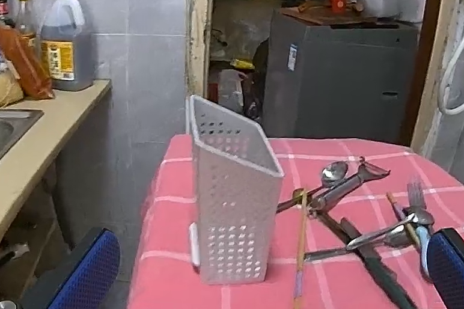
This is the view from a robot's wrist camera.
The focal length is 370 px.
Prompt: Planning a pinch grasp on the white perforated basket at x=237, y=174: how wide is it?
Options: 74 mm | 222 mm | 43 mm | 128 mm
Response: 74 mm

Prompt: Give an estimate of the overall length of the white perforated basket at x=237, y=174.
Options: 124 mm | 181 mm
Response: 181 mm

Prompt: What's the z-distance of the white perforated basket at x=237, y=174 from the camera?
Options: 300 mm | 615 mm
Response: 300 mm

